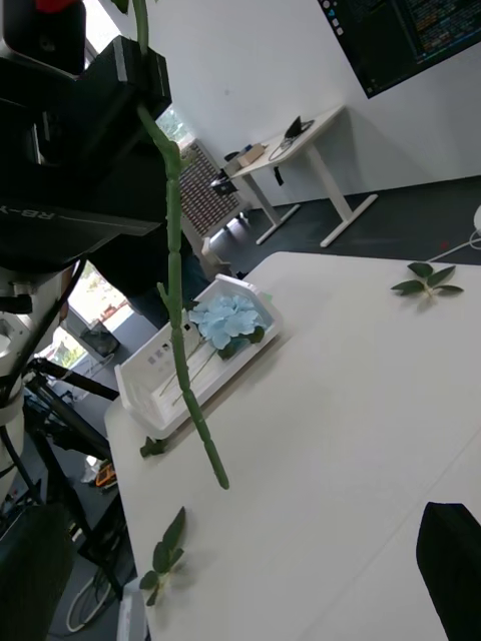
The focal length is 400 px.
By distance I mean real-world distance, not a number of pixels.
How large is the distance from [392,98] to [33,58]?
257.9 cm

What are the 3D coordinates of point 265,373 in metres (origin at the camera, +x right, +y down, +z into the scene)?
(0.059, 0.102, 0.789)

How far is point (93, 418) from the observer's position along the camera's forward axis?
3259mm

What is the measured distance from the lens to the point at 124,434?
970 mm

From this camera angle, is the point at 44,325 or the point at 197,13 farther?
the point at 197,13

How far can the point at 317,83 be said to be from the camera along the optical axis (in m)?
2.604

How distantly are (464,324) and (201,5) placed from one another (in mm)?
3312

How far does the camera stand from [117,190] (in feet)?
0.698

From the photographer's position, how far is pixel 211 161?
446.5 cm

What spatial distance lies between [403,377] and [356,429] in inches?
4.04

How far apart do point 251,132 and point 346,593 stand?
374.0cm

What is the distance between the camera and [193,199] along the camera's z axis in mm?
4474

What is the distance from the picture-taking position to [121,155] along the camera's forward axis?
0.195m

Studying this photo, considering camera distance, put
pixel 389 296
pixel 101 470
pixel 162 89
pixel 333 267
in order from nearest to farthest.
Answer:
pixel 162 89, pixel 389 296, pixel 333 267, pixel 101 470

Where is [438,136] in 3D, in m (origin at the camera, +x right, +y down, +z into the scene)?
(1.162, -1.064, 2.235)

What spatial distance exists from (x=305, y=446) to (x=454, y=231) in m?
1.919

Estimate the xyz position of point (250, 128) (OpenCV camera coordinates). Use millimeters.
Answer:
(130, -1738, 3520)

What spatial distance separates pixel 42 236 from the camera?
21.3 centimetres

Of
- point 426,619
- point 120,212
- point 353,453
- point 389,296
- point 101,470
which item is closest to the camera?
point 120,212

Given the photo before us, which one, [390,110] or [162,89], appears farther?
[390,110]

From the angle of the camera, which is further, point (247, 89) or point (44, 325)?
point (247, 89)

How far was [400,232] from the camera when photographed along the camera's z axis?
237.8 centimetres

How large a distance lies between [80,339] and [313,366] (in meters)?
4.024
